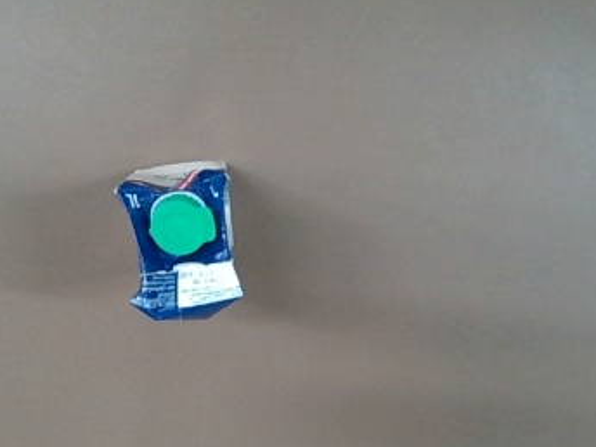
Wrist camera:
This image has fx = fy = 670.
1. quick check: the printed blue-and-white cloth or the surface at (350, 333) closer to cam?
Not in this picture.
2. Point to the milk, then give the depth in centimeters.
(182, 241), 34.9 cm
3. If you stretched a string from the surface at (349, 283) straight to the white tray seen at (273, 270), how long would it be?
Not visible.
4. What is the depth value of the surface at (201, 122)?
Approximately 53.9 cm.
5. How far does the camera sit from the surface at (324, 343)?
Approximately 57.1 cm.
